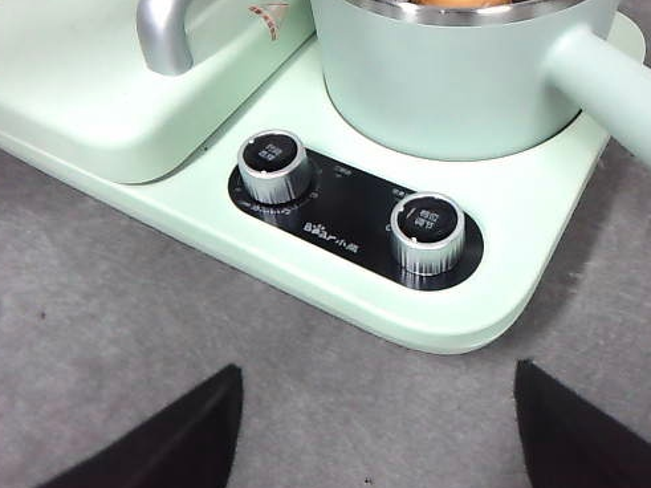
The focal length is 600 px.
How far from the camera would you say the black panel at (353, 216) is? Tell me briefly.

Close to 0.288 m.

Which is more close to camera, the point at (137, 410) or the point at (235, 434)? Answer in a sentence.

The point at (235, 434) is nearer the lens.

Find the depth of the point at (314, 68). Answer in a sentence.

It's roughly 0.357 m from the lens.

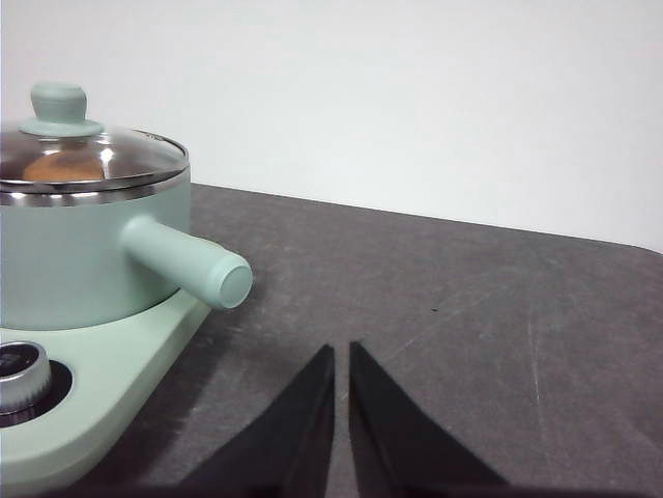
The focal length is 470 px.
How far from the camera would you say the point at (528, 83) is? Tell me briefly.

Close to 0.652 m.

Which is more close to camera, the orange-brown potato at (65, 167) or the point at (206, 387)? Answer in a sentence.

The orange-brown potato at (65, 167) is nearer the lens.

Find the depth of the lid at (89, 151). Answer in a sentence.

It's roughly 0.287 m from the lens.

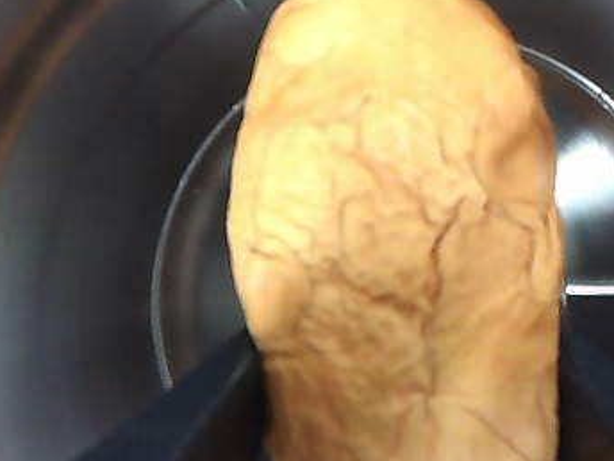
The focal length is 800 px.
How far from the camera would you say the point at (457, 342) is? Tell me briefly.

Close to 0.107 m.

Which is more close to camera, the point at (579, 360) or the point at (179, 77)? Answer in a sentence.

The point at (579, 360) is nearer the lens.

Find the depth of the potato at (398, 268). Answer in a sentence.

It's roughly 0.107 m from the lens.

